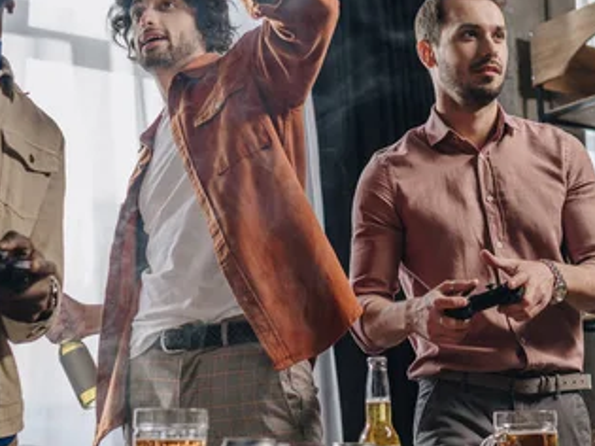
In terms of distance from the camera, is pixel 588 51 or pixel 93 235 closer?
pixel 93 235

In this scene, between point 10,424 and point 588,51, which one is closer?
point 10,424

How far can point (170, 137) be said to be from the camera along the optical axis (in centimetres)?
247

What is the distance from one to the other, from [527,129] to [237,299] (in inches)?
30.0

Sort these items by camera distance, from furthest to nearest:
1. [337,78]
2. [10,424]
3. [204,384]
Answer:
[337,78], [204,384], [10,424]

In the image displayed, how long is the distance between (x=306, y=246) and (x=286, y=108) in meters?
0.33

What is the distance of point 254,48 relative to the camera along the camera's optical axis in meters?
2.52

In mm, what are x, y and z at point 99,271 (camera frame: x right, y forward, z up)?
(-428, 2340, -104)

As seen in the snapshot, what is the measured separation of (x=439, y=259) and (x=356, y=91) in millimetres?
885

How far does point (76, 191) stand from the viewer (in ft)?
7.84

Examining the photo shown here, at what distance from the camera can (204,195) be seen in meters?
2.39

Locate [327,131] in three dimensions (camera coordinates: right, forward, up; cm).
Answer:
(8, 294, 25)

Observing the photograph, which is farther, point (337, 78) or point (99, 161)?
point (337, 78)

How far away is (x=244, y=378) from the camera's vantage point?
2.25 m

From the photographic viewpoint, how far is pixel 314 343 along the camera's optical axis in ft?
8.00

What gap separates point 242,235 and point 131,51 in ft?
1.68

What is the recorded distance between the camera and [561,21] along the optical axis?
10.1 feet

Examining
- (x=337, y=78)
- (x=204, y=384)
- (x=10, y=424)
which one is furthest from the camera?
(x=337, y=78)

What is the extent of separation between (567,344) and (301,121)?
85 cm

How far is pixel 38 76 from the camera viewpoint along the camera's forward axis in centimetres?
237

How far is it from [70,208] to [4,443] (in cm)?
82

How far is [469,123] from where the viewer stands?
8.16ft

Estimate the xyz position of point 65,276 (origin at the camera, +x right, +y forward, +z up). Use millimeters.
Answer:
(-492, 2296, -114)
